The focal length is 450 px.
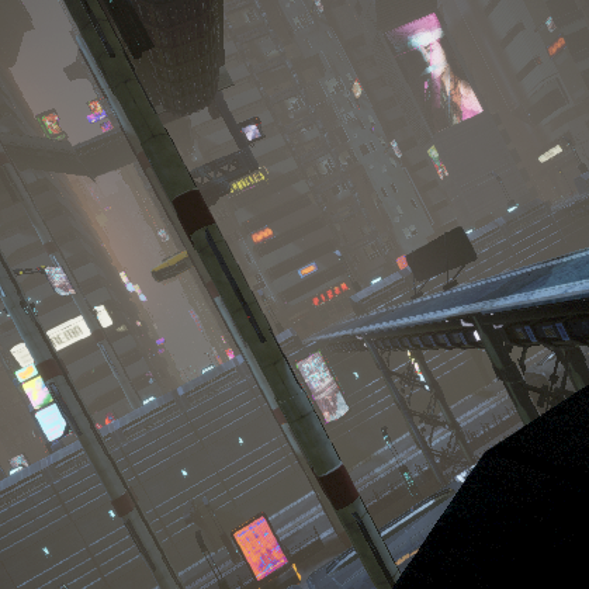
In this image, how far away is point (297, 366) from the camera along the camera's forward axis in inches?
1603

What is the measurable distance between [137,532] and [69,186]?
55.9m

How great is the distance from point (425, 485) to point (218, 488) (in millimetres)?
18270

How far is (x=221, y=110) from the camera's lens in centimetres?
3143

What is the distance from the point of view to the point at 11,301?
26.6 m

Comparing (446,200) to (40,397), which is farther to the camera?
(446,200)

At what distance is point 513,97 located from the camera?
3130 inches

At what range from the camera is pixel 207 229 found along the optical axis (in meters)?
12.3

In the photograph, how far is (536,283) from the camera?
13.9 m

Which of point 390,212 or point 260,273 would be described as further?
point 390,212

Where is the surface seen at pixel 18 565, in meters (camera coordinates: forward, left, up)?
(35.92, 22.32, -22.16)

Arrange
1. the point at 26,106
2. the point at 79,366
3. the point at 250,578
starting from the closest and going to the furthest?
the point at 250,578 < the point at 79,366 < the point at 26,106

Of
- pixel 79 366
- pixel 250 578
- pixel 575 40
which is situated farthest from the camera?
pixel 575 40

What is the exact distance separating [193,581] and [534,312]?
34.6m

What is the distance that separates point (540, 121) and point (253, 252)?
5714 centimetres

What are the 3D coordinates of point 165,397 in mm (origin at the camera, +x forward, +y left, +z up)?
(40005, 11435, -9288)

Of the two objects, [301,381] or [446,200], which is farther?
[446,200]

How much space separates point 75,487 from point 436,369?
1334 inches

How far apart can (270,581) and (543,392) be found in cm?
2103

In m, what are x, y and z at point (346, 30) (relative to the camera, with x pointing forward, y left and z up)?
(62.34, -7.10, 34.77)

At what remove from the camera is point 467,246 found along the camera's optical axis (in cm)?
2418

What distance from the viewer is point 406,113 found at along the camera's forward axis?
61.4 meters

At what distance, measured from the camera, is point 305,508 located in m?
37.0
